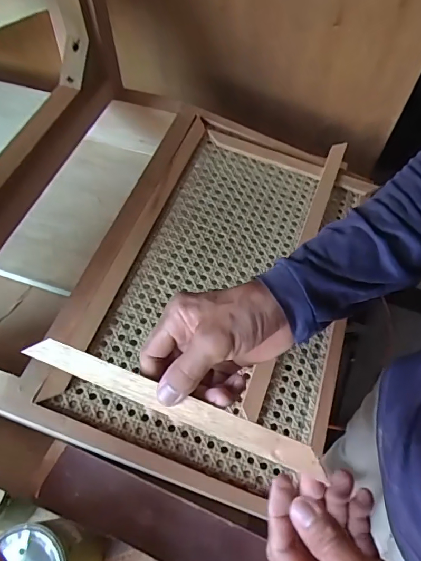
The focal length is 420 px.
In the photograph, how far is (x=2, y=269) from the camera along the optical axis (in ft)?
1.858

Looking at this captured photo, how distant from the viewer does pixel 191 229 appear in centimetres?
53.1

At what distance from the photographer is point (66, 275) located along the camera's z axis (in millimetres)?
560

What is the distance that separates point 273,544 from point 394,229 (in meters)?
0.247

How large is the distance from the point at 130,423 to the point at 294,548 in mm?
187

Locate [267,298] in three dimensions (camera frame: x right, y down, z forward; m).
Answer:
(0.041, 0.013, 0.306)

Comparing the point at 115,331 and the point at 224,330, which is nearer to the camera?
the point at 224,330

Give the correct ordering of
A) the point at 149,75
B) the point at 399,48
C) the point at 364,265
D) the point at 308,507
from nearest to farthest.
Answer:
the point at 308,507, the point at 364,265, the point at 399,48, the point at 149,75

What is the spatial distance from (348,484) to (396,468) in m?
0.144

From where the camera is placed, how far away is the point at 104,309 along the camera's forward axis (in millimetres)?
460

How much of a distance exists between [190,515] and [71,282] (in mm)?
316

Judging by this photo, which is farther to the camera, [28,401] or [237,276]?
[237,276]

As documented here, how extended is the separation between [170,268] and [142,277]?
0.118ft

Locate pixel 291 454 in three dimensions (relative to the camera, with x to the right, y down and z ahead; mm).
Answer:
(58, 125, 302)

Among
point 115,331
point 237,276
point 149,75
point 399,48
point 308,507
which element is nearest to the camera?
point 308,507

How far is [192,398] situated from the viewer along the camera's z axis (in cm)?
32.4

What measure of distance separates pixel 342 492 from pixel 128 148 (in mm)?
589

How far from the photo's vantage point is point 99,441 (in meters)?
0.391

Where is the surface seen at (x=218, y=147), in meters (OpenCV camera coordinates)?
(0.011, -0.190, 0.601)

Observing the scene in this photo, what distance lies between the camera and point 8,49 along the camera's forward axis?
86.1 cm

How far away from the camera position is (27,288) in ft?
1.879

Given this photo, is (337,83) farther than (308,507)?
Yes

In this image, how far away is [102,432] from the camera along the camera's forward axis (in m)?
0.396
